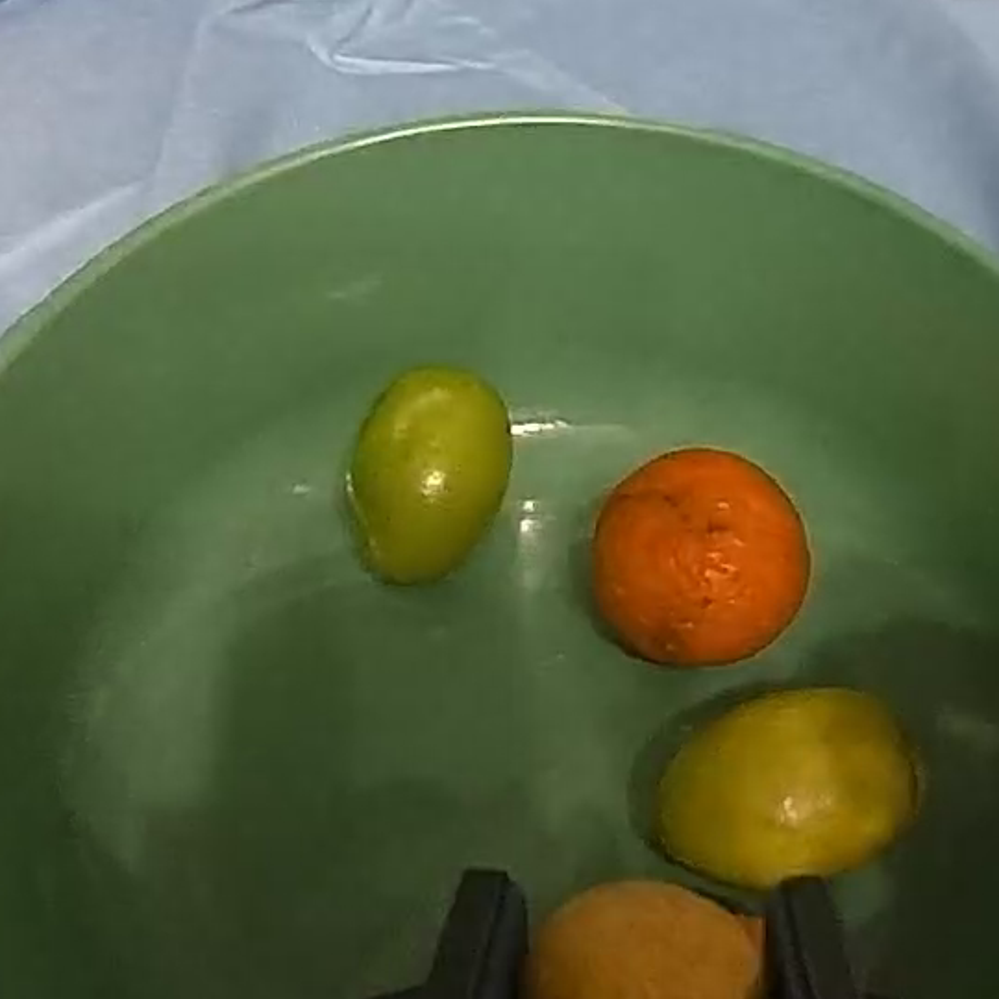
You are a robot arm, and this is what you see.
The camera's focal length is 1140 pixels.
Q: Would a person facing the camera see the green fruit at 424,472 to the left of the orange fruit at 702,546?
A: no
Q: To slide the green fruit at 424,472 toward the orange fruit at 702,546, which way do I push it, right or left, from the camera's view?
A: right
